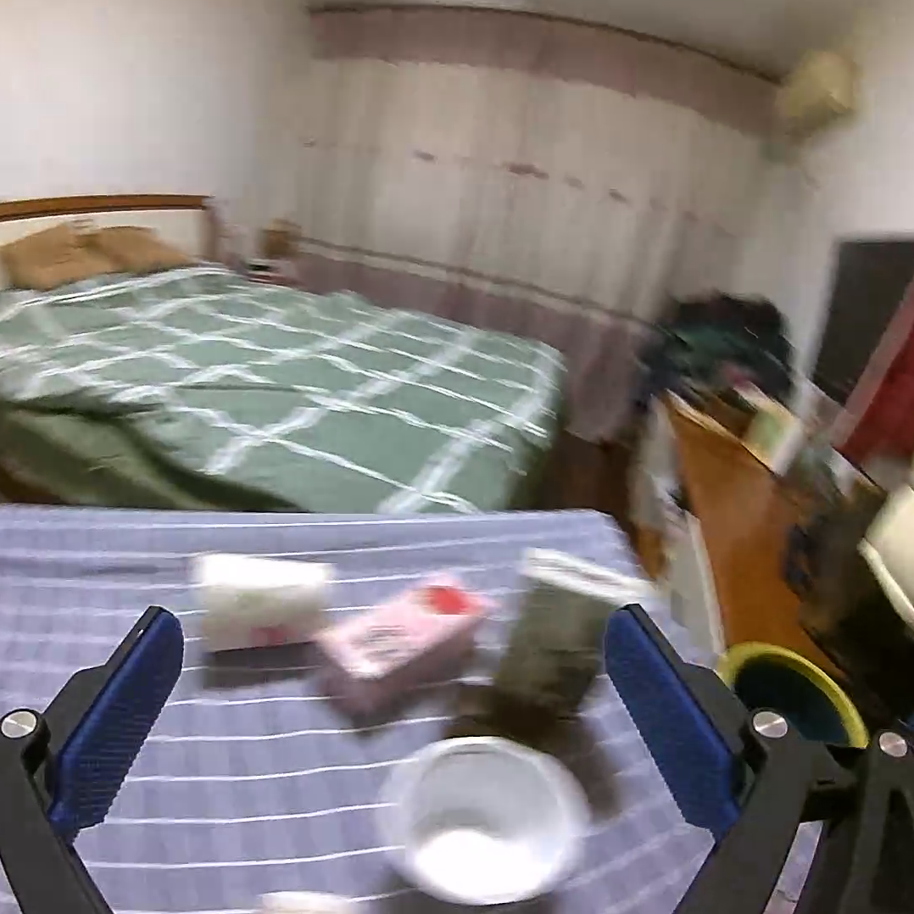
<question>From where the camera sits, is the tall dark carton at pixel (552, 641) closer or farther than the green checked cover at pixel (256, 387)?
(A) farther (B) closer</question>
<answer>B</answer>
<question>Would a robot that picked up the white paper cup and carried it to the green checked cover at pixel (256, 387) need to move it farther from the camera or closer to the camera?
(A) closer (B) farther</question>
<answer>B</answer>
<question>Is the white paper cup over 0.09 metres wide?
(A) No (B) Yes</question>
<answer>A</answer>
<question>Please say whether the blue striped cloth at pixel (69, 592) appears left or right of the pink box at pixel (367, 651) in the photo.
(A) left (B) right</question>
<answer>A</answer>
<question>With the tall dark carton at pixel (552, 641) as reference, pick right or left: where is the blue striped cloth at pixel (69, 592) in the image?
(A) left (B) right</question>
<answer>A</answer>
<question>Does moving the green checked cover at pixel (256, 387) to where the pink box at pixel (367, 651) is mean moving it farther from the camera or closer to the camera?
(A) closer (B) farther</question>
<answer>A</answer>
